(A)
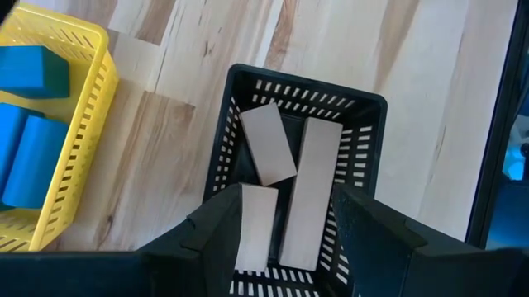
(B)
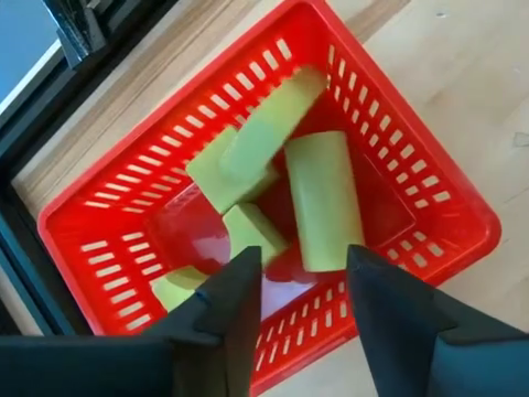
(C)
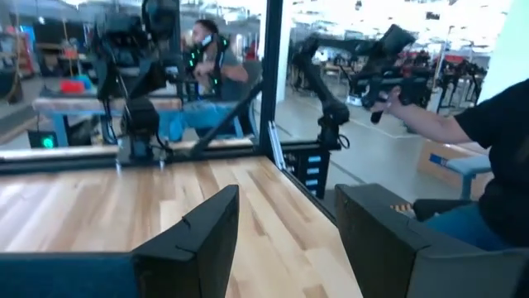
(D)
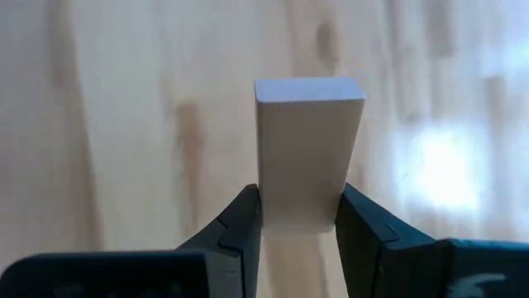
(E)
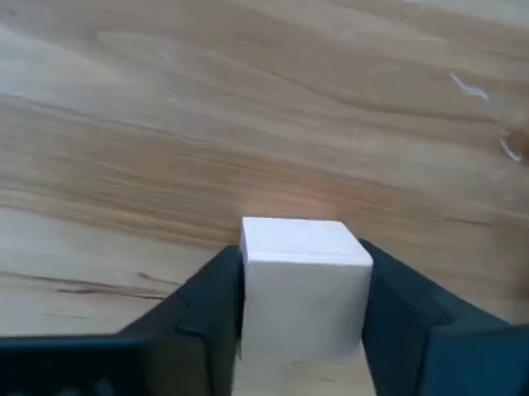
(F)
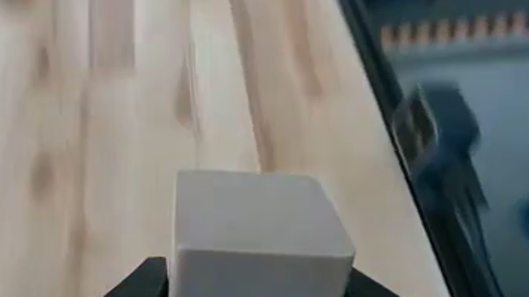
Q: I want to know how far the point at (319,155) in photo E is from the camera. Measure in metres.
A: The z-distance from the camera to the point at (319,155) in photo E is 0.122 m.
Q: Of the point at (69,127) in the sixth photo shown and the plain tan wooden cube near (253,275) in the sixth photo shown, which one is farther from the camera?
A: Between the plain tan wooden cube near (253,275) in the sixth photo shown and the point at (69,127) in the sixth photo shown, the more distant from the lens is the point at (69,127) in the sixth photo shown.
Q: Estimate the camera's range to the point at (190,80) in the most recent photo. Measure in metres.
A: Seen from the camera, the point at (190,80) in the most recent photo lies at a depth of 0.394 m.
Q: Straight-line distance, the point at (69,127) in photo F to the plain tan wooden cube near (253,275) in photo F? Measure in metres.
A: The distance separating the point at (69,127) in photo F and the plain tan wooden cube near (253,275) in photo F is roughly 0.319 m.
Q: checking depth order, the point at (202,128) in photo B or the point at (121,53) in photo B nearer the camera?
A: The nearer to the camera, of the point at (202,128) in photo B and the point at (121,53) in photo B, is the point at (202,128) in photo B.
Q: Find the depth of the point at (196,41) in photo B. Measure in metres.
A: The depth of the point at (196,41) in photo B is 0.205 m.
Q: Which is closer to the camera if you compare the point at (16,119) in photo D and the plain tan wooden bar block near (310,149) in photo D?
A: The point at (16,119) in photo D and the plain tan wooden bar block near (310,149) in photo D differ in depth, and the closer of them is the plain tan wooden bar block near (310,149) in photo D.
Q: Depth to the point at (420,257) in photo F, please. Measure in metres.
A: The point at (420,257) in photo F lies at roughly 0.305 m from the camera.
